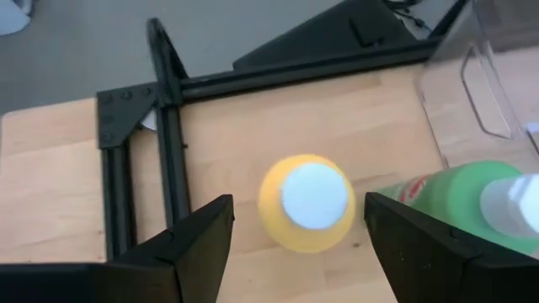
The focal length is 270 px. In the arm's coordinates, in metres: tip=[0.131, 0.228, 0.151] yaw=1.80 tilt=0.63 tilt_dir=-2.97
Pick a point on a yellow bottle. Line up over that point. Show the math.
Yellow bottle: pixel (307, 203)
Spot straight below the gripper: (296, 201)
Offset right in the image ≈ 0.004 m
Offset up in the image ≈ -0.002 m
Image right, in the arm's axes = (cos(yaw), sin(yaw)) = (cos(1.80), sin(1.80)) = (-0.227, 0.974)
Image up, in the arm's axes = (-sin(yaw), cos(yaw)) = (-0.974, -0.227)
Move = offset right × image right + offset up × image up = 0.004 × (-0.227, 0.974) + (-0.002) × (-0.974, -0.227) = (0.001, 0.004) m
Target = tip + move = (0.131, 0.228) + (0.001, 0.004) = (0.132, 0.232) m
Length of the move = √(0.001² + 0.004²) = 0.004 m
Lined up before the move (within 0.02 m)? 0.004 < 0.02, so yes
